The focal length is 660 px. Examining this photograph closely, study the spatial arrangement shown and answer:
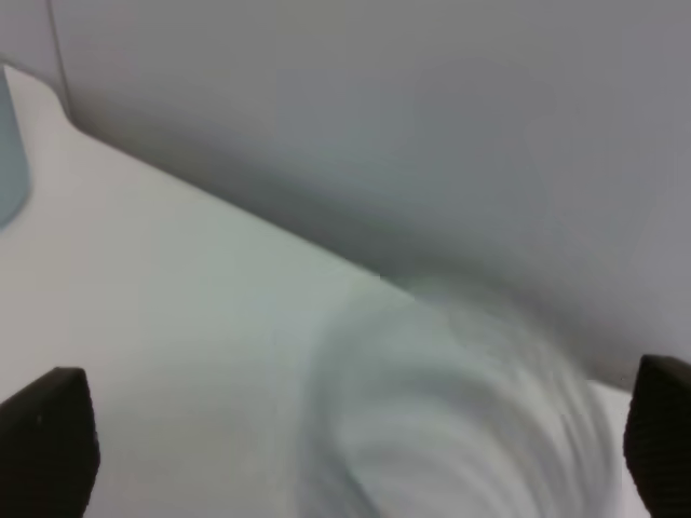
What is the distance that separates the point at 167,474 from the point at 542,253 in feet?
0.63

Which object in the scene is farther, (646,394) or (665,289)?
(665,289)

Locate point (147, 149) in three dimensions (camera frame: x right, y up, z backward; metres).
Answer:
(-0.135, 0.074, -0.446)

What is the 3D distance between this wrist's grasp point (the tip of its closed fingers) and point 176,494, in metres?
0.14

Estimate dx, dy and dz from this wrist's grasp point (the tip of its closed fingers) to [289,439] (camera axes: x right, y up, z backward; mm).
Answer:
(-25, -42, -142)

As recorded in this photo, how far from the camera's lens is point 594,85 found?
257mm

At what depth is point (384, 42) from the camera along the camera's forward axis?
0.30 metres

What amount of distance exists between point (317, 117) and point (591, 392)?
0.622 ft

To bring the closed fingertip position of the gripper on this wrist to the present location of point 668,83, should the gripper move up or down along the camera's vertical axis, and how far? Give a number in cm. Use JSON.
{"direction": "up", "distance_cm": 9.4}

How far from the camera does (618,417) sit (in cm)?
28.1

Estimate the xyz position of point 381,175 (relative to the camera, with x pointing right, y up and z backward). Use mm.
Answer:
(18, 45, -347)

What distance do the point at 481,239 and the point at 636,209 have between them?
0.08 meters

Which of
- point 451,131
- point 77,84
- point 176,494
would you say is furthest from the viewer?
point 77,84

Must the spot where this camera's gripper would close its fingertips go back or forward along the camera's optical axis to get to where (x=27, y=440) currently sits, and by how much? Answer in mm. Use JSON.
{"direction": "back", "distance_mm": 23}

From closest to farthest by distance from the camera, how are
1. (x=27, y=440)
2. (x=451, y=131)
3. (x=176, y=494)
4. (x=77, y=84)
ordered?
1. (x=27, y=440)
2. (x=176, y=494)
3. (x=451, y=131)
4. (x=77, y=84)

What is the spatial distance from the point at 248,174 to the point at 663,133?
0.782ft

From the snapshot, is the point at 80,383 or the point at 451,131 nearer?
the point at 80,383

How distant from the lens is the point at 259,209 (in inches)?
16.59

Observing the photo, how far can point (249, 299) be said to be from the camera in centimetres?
31.7

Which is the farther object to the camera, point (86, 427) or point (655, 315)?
point (655, 315)

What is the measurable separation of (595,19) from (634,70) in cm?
2.4

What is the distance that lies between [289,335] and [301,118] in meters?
0.12

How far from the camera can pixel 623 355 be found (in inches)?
12.55

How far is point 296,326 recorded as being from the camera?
30.9 cm

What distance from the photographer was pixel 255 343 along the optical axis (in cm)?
29.7

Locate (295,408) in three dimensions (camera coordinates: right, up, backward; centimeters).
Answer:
(-2.2, -6.2, -27.4)

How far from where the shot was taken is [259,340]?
0.30 metres
